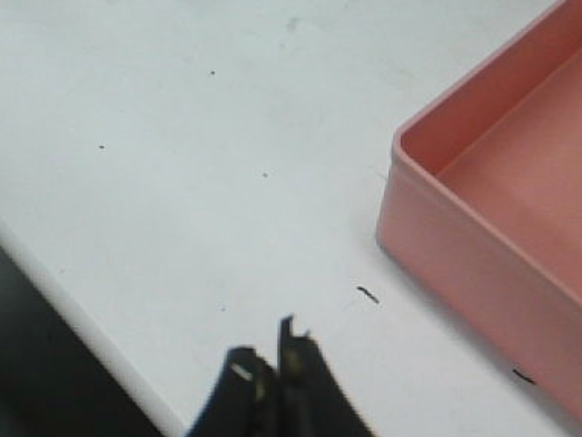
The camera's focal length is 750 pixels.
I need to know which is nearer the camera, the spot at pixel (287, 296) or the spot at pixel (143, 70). The spot at pixel (287, 296) is closest.
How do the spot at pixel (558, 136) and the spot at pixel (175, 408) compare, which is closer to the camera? The spot at pixel (175, 408) is closest.
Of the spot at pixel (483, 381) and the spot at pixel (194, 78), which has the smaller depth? Looks like the spot at pixel (483, 381).
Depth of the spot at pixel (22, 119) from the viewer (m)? It's roughly 0.476 m from the lens.
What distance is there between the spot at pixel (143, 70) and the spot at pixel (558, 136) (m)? My estimate is 0.284 m.
